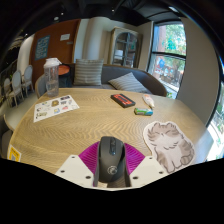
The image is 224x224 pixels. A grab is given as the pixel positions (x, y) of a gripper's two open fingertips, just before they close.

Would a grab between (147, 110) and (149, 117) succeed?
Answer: Yes

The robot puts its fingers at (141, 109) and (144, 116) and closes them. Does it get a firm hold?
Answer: Yes

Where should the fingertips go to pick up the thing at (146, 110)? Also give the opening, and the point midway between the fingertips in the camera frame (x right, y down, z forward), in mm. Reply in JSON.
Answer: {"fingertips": [[133, 107], [139, 117]], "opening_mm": 75, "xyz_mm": [108, 3, 385]}

